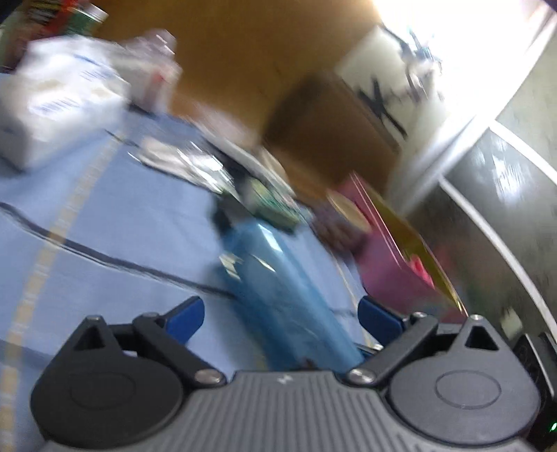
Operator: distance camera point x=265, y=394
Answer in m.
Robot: 0.054
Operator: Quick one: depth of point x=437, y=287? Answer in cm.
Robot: 53.5
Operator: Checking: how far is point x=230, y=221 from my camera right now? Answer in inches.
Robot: 9.5
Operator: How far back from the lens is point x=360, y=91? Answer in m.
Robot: 0.516
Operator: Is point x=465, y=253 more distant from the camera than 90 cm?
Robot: No
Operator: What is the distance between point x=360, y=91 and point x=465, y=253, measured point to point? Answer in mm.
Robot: 501
